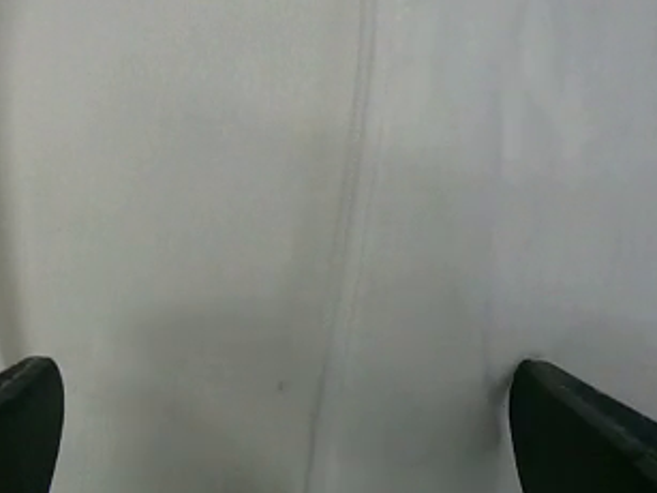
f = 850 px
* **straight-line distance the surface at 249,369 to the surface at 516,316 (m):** 0.051
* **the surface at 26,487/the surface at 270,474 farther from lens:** surface at 270,474
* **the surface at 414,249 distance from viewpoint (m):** 0.156
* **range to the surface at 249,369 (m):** 0.163
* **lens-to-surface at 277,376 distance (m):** 0.163
